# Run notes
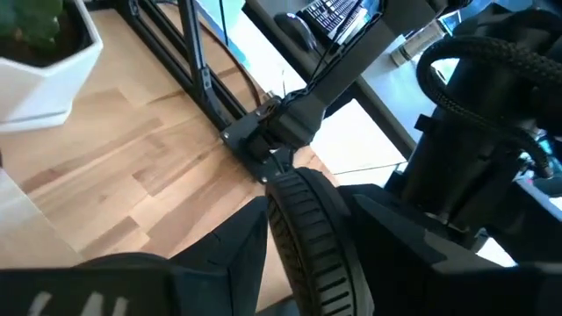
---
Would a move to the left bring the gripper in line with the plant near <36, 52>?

Yes

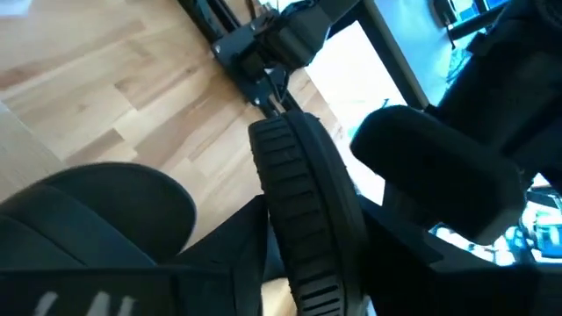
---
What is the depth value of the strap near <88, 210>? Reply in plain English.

The distance between the camera and the strap near <88, 210> comes out to 0.16 metres.

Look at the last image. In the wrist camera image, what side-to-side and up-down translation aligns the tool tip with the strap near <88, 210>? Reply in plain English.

To point right at the strap near <88, 210>, I need to shift 0.12 metres left and 0.03 metres down.

